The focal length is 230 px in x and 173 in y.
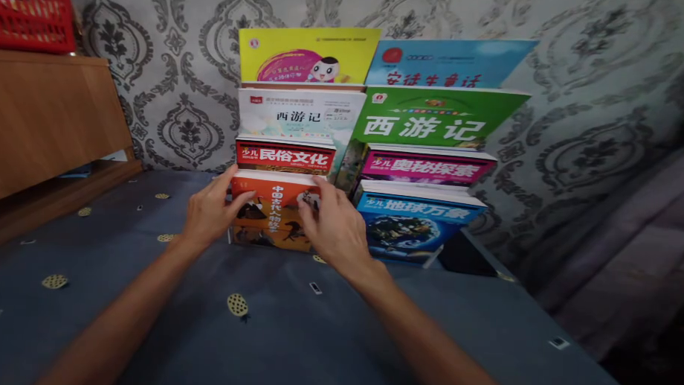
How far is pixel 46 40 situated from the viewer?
235 mm

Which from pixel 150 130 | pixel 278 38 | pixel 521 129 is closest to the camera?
pixel 278 38

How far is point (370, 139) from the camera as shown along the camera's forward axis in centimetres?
37.6

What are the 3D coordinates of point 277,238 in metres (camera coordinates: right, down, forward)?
(-0.118, 0.113, 0.442)

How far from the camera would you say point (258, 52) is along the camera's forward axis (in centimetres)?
28.0

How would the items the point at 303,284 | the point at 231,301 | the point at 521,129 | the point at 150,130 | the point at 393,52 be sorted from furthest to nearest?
1. the point at 521,129
2. the point at 150,130
3. the point at 303,284
4. the point at 231,301
5. the point at 393,52

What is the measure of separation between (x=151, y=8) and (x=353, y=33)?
52.8 cm

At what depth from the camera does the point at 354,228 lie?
315mm

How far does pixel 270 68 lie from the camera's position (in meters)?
0.301

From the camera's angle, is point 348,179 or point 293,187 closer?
point 293,187

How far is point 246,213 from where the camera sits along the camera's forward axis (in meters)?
0.389

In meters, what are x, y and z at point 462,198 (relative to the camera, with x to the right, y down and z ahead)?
(0.150, 0.006, 0.399)

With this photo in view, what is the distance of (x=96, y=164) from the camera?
506mm

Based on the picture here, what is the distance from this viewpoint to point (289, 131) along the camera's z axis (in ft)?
1.116

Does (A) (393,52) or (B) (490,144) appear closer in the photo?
(A) (393,52)

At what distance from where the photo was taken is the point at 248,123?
0.322 meters

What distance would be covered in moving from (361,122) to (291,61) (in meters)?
0.152

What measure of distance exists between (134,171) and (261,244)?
1.796ft

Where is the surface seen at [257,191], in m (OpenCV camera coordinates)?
(-0.126, 0.000, 0.351)

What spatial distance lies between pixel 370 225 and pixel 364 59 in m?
0.319

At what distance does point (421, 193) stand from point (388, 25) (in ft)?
1.565

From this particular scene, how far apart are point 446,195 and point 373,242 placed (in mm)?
155

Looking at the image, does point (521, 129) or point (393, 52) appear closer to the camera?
point (393, 52)
